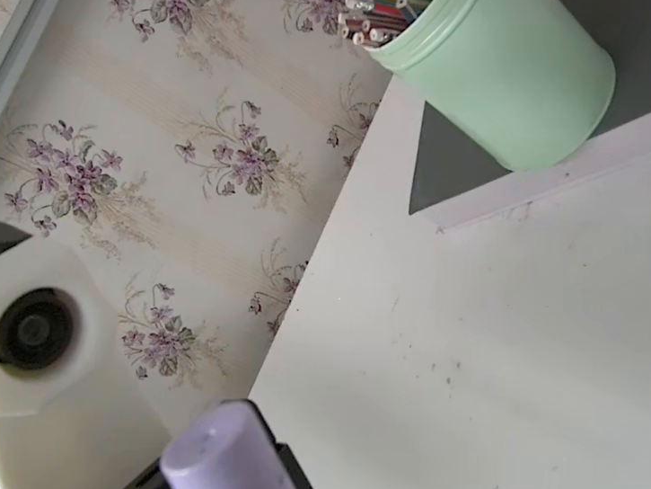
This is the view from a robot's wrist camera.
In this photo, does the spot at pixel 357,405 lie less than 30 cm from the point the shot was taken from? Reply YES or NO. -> NO.
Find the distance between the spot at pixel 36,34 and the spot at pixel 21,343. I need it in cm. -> 54.8
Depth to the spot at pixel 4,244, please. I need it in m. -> 0.153
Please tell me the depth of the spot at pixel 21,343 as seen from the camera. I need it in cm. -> 14.7
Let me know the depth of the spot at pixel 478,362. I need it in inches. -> 19.0
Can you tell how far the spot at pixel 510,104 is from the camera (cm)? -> 41.1
